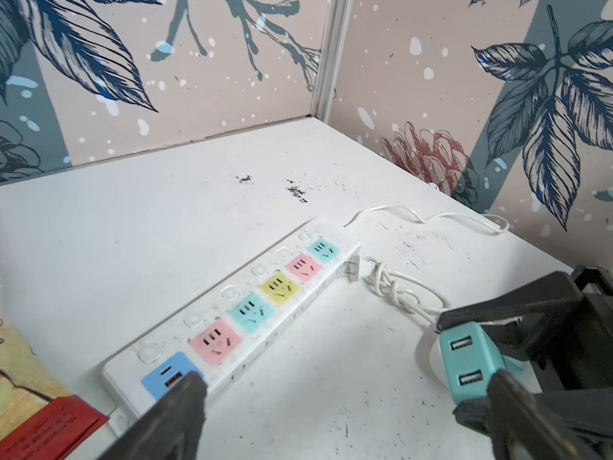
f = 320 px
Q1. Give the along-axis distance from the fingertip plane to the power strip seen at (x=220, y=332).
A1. 15.4 centimetres ahead.

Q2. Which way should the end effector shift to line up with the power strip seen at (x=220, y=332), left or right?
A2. Left for the power strip seen at (x=220, y=332).

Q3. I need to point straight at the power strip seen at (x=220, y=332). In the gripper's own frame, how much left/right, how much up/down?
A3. The gripper should go 11.4 centimetres to the left and 14.5 centimetres down.

